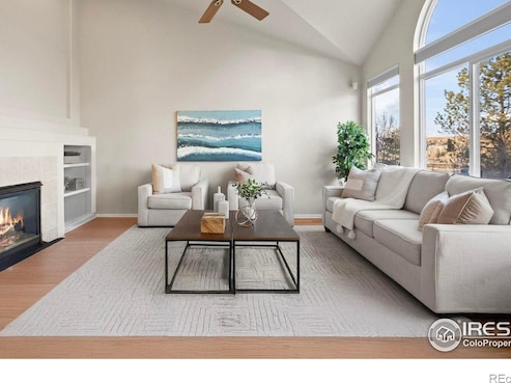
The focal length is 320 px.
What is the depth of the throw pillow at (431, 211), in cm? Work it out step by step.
Edge pixels: (442, 192), (422, 230)
True size ≈ 34.2 cm
Apparent size = √((442 − 422)² + (230 − 192)²) = 43 px
Distance = focal length × true size / apparent size = 320 × 34.2 / 43 = 254.5 cm
